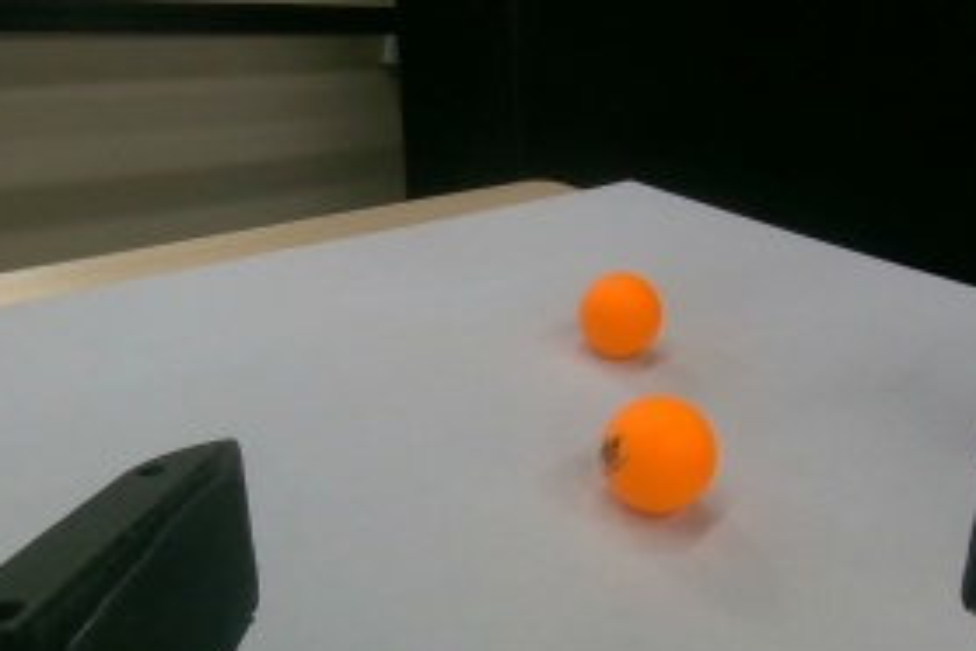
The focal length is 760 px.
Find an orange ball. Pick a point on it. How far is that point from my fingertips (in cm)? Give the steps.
Where the fingertips would meet: at (597, 471), depth ≈ 11.4 cm
Orange ball: at (659, 453), depth ≈ 24.7 cm
Forward = object depth − fingertip depth = 24.7 − 11.4 = 13.3 cm
Right of the fingertips ≈ 3.1 cm
Down from the fingertips ≈ 0.3 cm
Straight-line distance = √(forward² + right² + down²) = √(13.3² + 3.1² + 0.3²) = 13.7 cm
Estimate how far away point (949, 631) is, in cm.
23.3
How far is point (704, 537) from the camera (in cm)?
26.1
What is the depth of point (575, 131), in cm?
119.7
